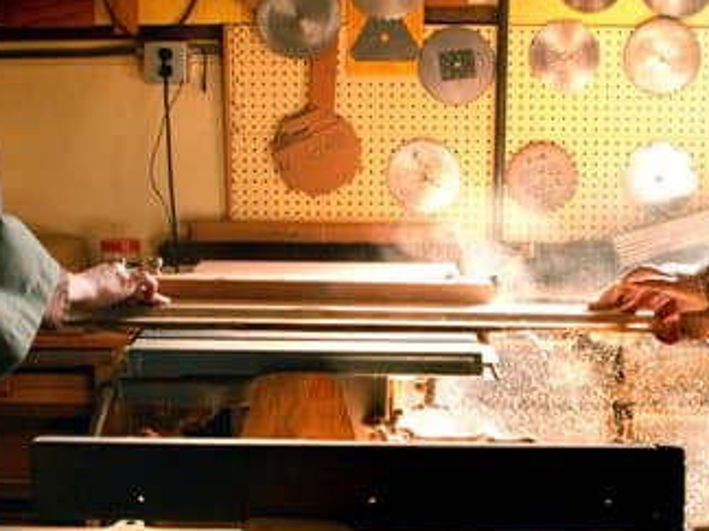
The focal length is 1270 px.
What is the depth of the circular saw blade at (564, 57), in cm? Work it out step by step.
Endpoints: (527, 57), (600, 57)
Real span ≈ 18.5 cm
Span in the image = 600 − 527 = 73 px
Distance = focal length × real span ÷ span in the image = 1270 × 18.5 ÷ 73 = 321.8 cm
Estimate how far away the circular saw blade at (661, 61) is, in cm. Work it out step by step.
Endpoints: (622, 56), (701, 56)
Real span ≈ 20.3 cm
Span in the image = 701 − 622 = 79 px
Distance = focal length × real span ÷ span in the image = 1270 × 20.3 ÷ 79 = 326.3 cm
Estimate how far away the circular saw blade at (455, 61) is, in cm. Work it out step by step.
Endpoints: (455, 26), (455, 106)
Real span ≈ 20.4 cm
Span in the image = 106 − 26 = 80 px
Distance = focal length × real span ÷ span in the image = 1270 × 20.4 ÷ 80 = 323.9 cm
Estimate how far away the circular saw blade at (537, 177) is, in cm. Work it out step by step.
Endpoints: (504, 177), (579, 177)
Real span ≈ 19.2 cm
Span in the image = 579 − 504 = 75 px
Distance = focal length × real span ÷ span in the image = 1270 × 19.2 ÷ 75 = 325.1 cm
